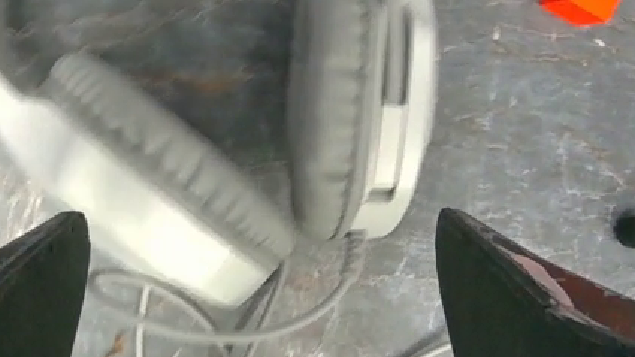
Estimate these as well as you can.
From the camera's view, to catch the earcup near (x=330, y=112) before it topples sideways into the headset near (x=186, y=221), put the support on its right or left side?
Left.
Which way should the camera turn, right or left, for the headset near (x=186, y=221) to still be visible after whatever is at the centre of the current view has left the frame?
Left.
